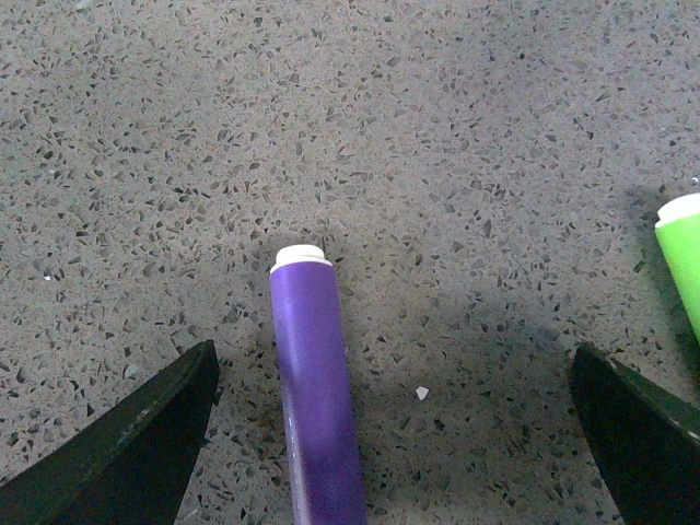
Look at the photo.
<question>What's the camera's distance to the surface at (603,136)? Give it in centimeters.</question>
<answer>12.1 cm from the camera.</answer>
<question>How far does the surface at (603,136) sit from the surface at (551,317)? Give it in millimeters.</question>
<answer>Estimated: 56 mm.</answer>
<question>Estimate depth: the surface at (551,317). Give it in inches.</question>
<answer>Around 4.2 in.</answer>
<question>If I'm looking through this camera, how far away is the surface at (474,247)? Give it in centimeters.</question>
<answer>Close to 11.2 cm.</answer>
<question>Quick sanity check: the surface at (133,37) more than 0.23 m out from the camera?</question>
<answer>No</answer>
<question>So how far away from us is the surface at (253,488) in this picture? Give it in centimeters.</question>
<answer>Roughly 9.7 cm from the viewpoint.</answer>
